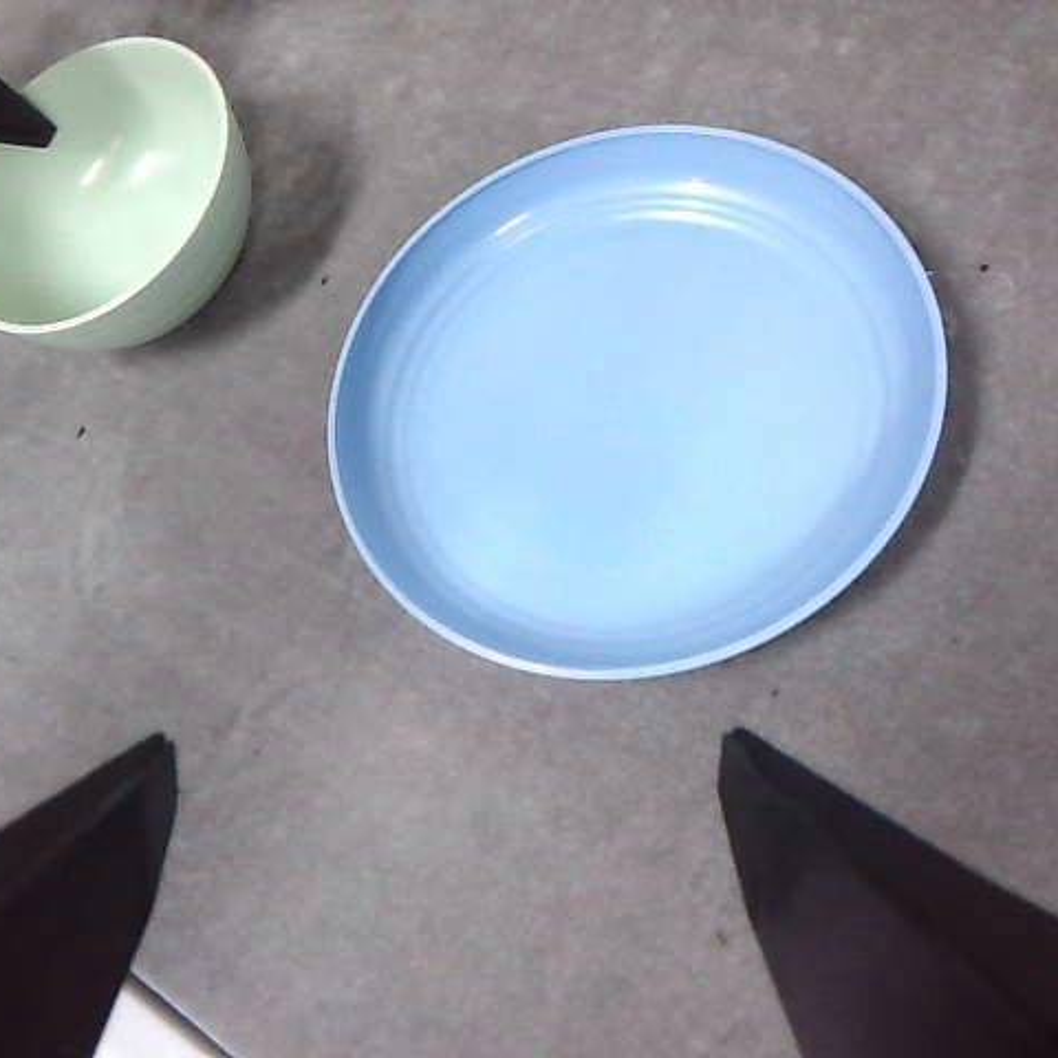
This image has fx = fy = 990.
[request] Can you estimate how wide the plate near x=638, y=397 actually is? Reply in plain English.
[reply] The width across the plate near x=638, y=397 works out to 20 centimetres.
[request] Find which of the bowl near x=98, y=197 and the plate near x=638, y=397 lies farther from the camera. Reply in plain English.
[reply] As for the bowl near x=98, y=197 and the plate near x=638, y=397, the farther away is the bowl.
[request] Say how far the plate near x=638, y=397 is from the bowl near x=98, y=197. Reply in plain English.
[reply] Straight-line distance, the plate near x=638, y=397 to the bowl near x=98, y=197: 27 centimetres.
